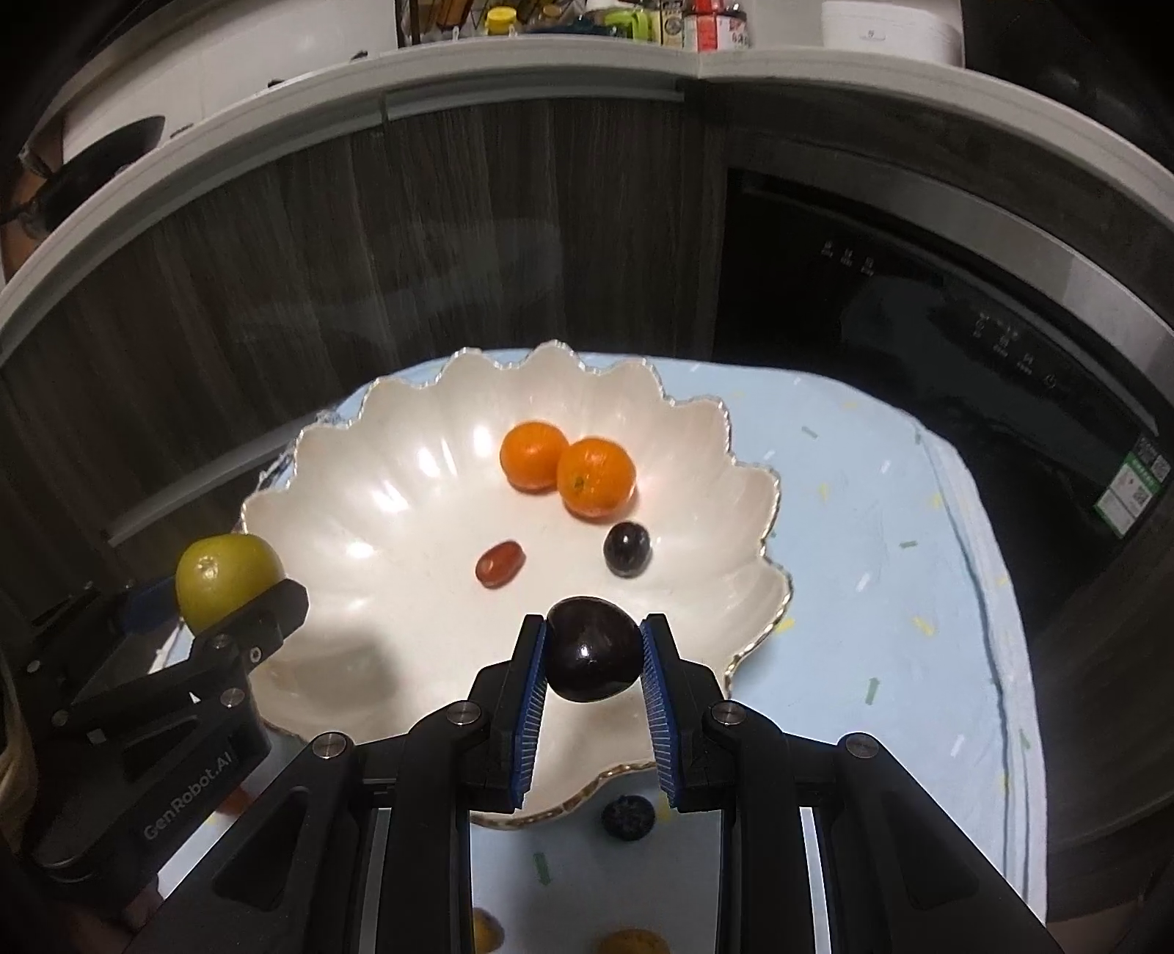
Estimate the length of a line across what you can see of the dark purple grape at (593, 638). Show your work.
Physical span: about 2.7 cm
Opposite edges: (593, 597), (593, 701)
Apparent span = 701 - 597 = 104 px
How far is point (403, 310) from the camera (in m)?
0.452
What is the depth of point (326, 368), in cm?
44.8
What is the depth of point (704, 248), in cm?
55.4
